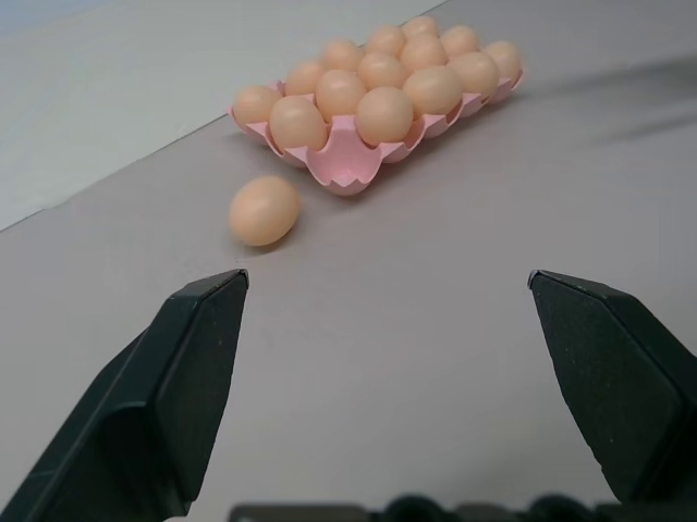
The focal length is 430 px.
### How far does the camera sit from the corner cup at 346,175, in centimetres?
Roughly 28.7 centimetres from the viewpoint.

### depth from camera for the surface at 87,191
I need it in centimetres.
That's 30.5 centimetres.

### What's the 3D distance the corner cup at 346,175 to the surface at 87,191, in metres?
About 0.187 metres, straight-line.

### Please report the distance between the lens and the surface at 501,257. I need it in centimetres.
Around 24.9 centimetres.

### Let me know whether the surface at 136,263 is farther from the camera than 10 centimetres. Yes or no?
Yes.

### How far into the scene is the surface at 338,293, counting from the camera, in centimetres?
Maybe 23.6 centimetres.

